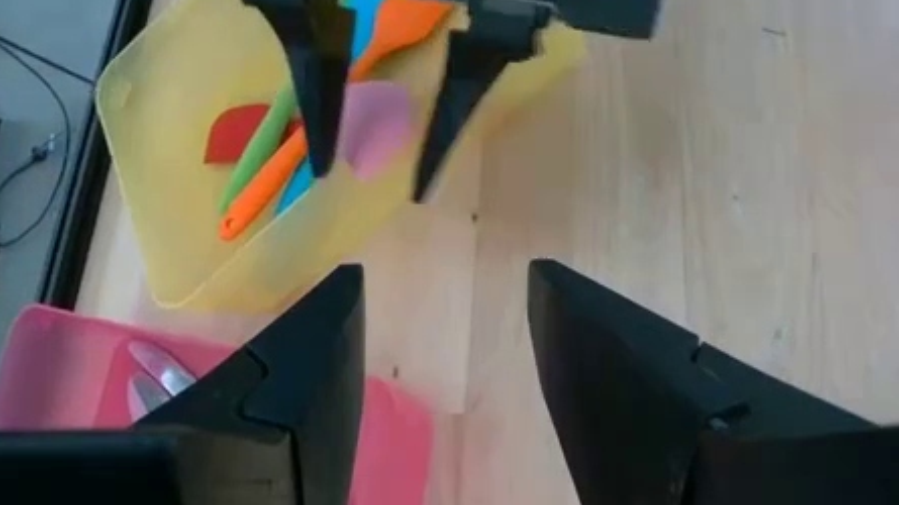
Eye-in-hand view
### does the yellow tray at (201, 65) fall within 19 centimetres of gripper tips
No

